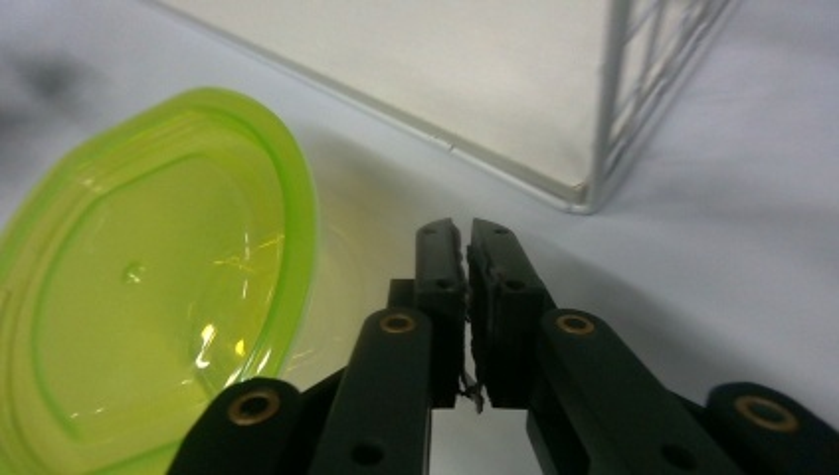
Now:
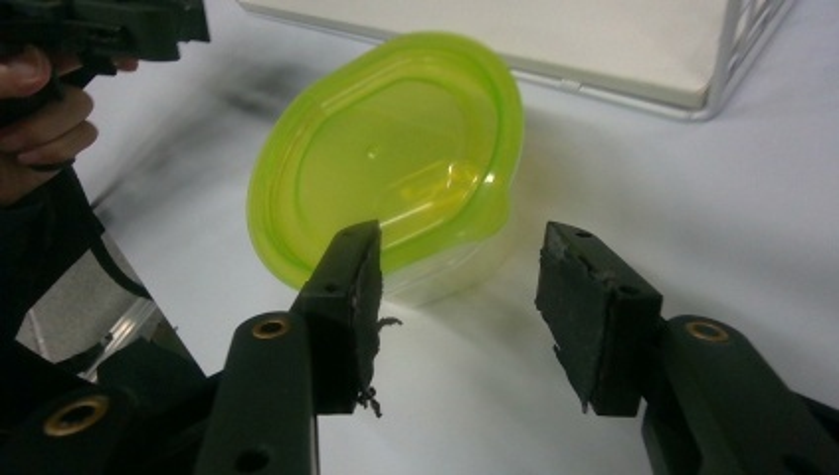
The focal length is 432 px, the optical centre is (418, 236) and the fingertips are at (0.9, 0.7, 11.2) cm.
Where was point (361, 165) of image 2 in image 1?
[123, 294]
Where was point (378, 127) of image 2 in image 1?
[149, 229]
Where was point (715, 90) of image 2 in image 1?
[593, 186]
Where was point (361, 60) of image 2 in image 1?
[141, 118]
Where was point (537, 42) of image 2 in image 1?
[402, 83]
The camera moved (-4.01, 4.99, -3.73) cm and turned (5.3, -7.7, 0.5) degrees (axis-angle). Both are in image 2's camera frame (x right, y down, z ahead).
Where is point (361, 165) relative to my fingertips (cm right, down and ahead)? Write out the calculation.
In image 1: (123, 294)
Lens distortion: small
Without the rotation = (123, 294) rotated by (-5.3, 7.7, -0.5) degrees = (198, 331)
Shift in y = 331 − 165 = 166 px
Pixels from centre = 331 − 236 = 95 px
Depth = (focal length × move down − pixels from centre × move ahead) / shift = (432 × 4.99 − 95 × (-3.73)) / 166 = (2155.68 − (-354.35)) / 166 = 2510.03 / 166 = 15.1 cm
Right of the camera = (x − centre x) × depth / focal length = (361 − 418) × 15.1 / 432 = -2.0 cm
Down from the camera = (y − centre y) × depth / focal length = (165 − 236) × 15.1 / 432 = -2.5 cm
Offset = (right, down, depth) − fingertips = (-2.0, -2.5, 15.1) − (0.9, 0.7, 11.2) = (-2.9, -3.2, 3.9) cm
If I closed now, would that point be between the fingertips? no
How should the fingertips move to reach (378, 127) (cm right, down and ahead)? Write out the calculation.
In image 1: (149, 229)
Lens distortion: small
Without the rotation = (149, 229) rotated by (-5.3, 7.7, -0.5) degrees = (223, 270)
Shift in x = 223 − 378 = -155 px
Pixels from centre = 223 − 418 = -195 px
Depth = (focal length × move right − pixels from centre × move ahead) / shift = (432 × (-4.01) − (-195) × (-3.73)) / (-155) = (-1732.32 − 727.35) / (-155) = -2459.67 / (-155) = 15.9 cm
Right of the camera = (x − centre x) × depth / focal length = (378 − 418) × 15.9 / 432 = -1.5 cm
Down from the camera = (y − centre y) × depth / focal length = (127 − 236) × 15.9 / 432 = -4.0 cm
Offset = (right, down, depth) − fingertips = (-1.5, -4.0, 15.9) − (0.9, 0.7, 11.2) = (-2.4, -4.7, 4.7) cm
If I closed now, would that point be between the fingertips? no
